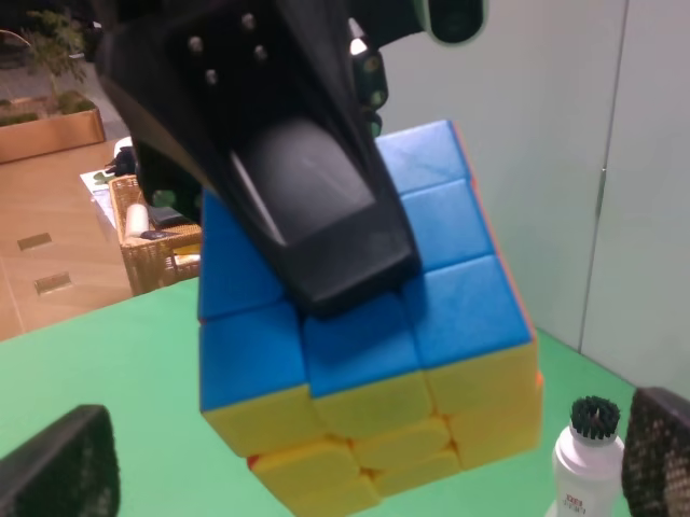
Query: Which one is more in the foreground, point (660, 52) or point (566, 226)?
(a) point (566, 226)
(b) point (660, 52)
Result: b
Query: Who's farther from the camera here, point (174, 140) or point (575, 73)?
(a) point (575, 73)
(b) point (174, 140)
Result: a
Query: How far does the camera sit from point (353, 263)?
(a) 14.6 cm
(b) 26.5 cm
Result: a
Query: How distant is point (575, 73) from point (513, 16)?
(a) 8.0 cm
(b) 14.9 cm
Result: a
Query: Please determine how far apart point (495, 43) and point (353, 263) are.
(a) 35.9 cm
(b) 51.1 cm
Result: b
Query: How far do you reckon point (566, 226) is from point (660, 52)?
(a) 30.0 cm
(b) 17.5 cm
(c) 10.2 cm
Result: b
